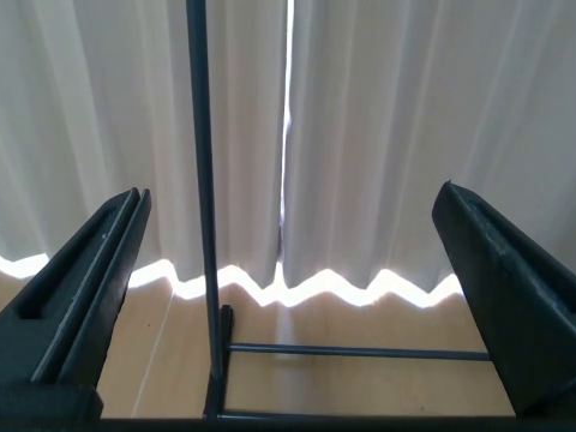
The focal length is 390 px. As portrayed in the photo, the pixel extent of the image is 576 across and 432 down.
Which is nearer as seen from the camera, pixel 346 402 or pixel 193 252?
pixel 346 402

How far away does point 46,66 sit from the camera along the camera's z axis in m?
0.780

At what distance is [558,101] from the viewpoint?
0.780 metres

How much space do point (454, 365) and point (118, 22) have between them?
100.3 cm

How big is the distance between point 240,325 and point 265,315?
0.070 metres

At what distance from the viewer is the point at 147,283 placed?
3.421ft

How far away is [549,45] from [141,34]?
748 millimetres

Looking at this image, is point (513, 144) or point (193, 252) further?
point (193, 252)

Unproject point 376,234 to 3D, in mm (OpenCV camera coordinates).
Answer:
(209, 44, 954)

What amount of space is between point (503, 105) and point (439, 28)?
19.6cm

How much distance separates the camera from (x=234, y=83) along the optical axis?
0.799 metres

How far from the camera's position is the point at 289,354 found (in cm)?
89.8

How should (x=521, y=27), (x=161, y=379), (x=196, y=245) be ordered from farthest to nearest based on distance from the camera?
(x=196, y=245), (x=161, y=379), (x=521, y=27)

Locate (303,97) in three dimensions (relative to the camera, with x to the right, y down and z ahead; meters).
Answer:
(0.027, -0.232, 0.765)

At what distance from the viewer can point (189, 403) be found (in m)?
0.781

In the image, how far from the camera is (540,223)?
93.3cm

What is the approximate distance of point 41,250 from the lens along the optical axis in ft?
3.455

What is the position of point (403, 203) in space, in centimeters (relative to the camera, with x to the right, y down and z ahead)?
(26.6, -3.0, 92.6)

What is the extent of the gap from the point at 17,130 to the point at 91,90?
225mm

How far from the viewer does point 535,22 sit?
27.31 inches

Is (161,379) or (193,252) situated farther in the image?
(193,252)

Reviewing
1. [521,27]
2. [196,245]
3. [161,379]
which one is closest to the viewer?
[521,27]

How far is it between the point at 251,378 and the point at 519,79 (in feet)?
2.628
